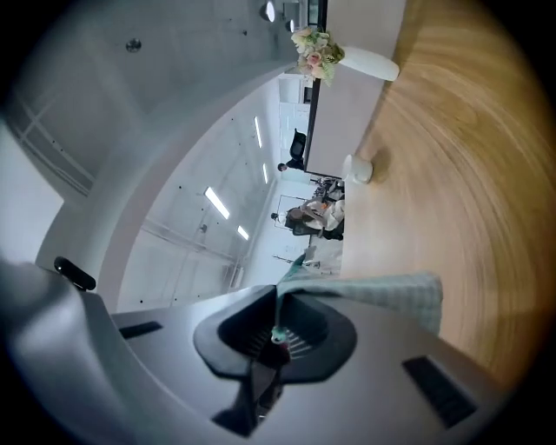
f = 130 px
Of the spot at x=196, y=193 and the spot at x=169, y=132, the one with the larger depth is the spot at x=196, y=193.
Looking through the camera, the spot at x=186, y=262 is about 2.97 m away.
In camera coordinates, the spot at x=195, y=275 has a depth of 3.36 m.
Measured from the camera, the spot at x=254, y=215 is 6.07 m away.
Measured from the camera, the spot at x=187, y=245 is 2.87 m away.
